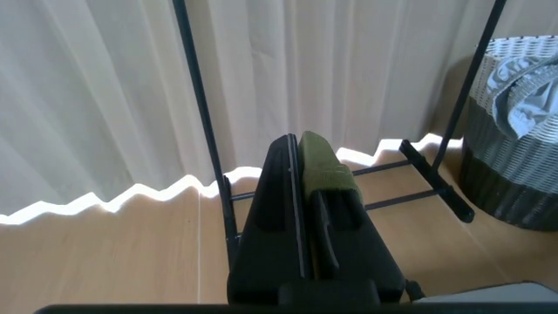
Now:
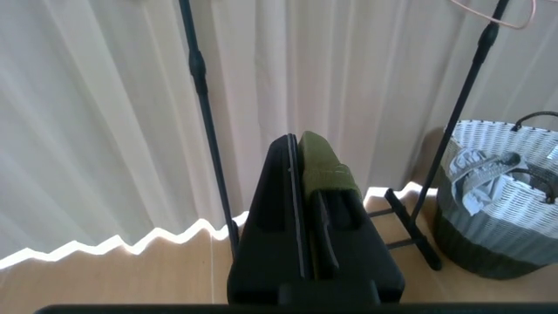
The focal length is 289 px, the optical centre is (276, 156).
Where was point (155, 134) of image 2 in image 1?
[121, 48]
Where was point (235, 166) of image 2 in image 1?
[224, 103]
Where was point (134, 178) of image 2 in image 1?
[103, 115]
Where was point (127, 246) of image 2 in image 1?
[102, 203]
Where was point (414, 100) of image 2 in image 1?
[437, 14]
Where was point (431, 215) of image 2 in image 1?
[455, 164]
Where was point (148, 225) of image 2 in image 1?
[128, 182]
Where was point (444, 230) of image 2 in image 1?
[474, 175]
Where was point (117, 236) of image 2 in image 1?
[91, 194]
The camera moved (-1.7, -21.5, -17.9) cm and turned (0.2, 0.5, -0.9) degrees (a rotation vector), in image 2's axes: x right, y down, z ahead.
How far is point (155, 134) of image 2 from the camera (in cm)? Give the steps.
In image 1: (121, 48)
Lens distortion: small
Without the rotation = (121, 48) rotated by (-0.2, -0.5, 0.9) degrees = (120, 46)
Disparity in y = 46 − 134 = -88 px
Pixels from centre = 46 − 156 = -110 px
Depth = (focal length × move down − pixels from centre × move ahead) ÷ disparity = (289 × (-21.5) − (-110) × (-17.9)) ÷ (-88) = (-6213.5 − 1969) ÷ (-88) = -8182.5 ÷ (-88) = 93.0 cm
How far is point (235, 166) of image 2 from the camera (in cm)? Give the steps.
In image 1: (224, 103)
Lens distortion: small
Without the rotation = (224, 103) rotated by (-0.2, -0.5, 0.9) degrees = (222, 103)
Disparity in y = 103 − 166 = -63 px
Pixels from centre = 103 − 156 = -53 px
Depth = (focal length × move down − pixels from centre × move ahead) ÷ disparity = (289 × (-21.5) − (-53) × (-17.9)) ÷ (-63) = (-6213.5 − 948.7) ÷ (-63) = -7162.2 ÷ (-63) = 113.7 cm
